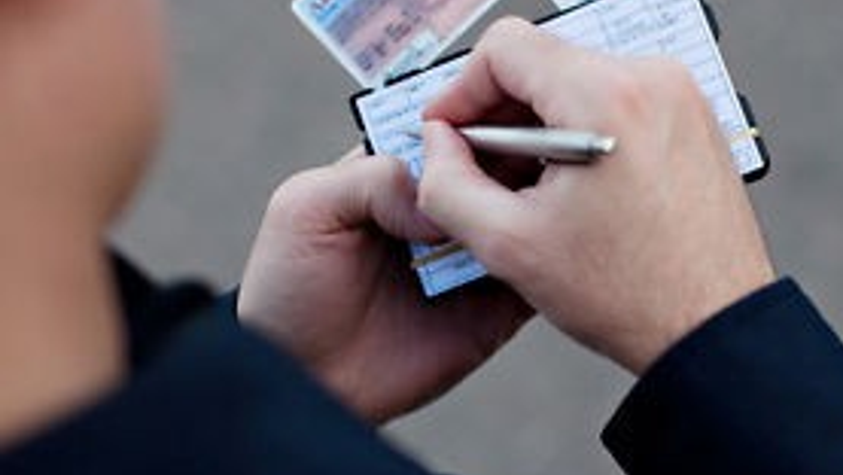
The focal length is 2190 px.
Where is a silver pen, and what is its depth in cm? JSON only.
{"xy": [534, 141], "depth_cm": 78.5}
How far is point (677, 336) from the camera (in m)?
0.77
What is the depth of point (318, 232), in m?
0.88
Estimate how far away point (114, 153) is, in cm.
61.7
